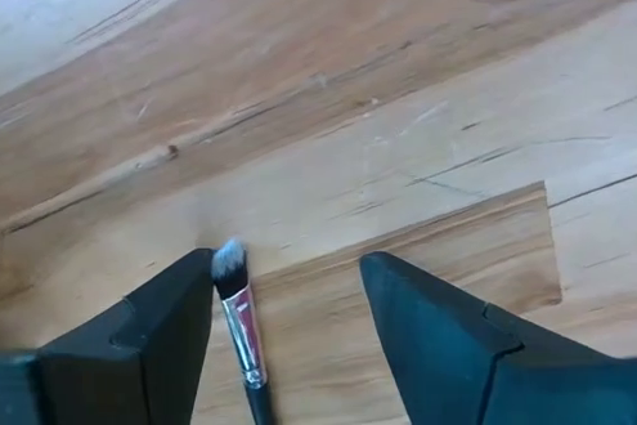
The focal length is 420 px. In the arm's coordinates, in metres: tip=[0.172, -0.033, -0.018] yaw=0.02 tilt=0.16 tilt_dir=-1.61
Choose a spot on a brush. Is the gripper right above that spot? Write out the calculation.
Brush: at (228, 271)
Spot straight below the gripper: (300, 270)
Error right in the picture ≈ -0.018 m
Error up in the picture ≈ 0.003 m
Picture right, in the arm's axes = (cos(yaw), sin(yaw)) = (cos(0.02), sin(0.02)) = (1.000, 0.020)
Picture up, in the arm's axes = (-sin(yaw), cos(yaw)) = (-0.020, 1.000)
Move = error right × picture right + error up × picture up = -0.018 × (1.000, 0.020) + 0.003 × (-0.020, 1.000) = (-0.018, 0.003) m
Target = tip + move = (0.172, -0.033) + (-0.018, 0.003) = (0.154, -0.030) m
Distance to move = √((-0.018)² + 0.003²) = 0.018 m
Lined up (within 0.02 m)? 0.018 < 0.02, so yes
